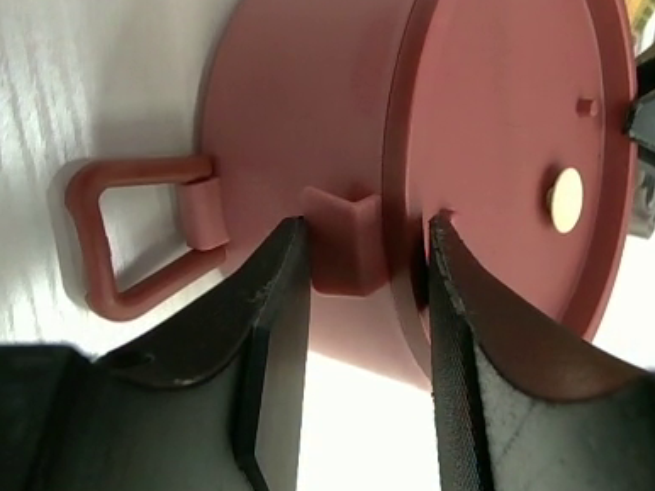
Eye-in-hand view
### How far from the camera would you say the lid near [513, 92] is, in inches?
7.5in

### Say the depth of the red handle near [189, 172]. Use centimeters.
16.6cm

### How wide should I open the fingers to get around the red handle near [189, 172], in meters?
0.035m

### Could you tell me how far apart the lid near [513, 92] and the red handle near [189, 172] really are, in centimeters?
9.3cm

